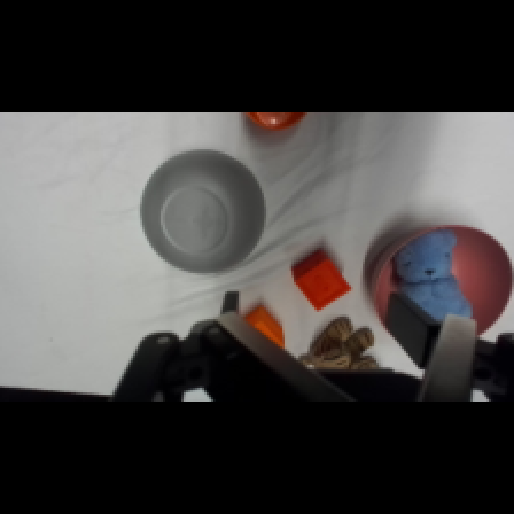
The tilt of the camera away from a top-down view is 14°.
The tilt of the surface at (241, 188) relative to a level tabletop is 53°.
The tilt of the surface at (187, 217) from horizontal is 4°.
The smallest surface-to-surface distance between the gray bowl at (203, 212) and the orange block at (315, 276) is 67 mm.
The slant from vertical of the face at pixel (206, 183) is 59°.
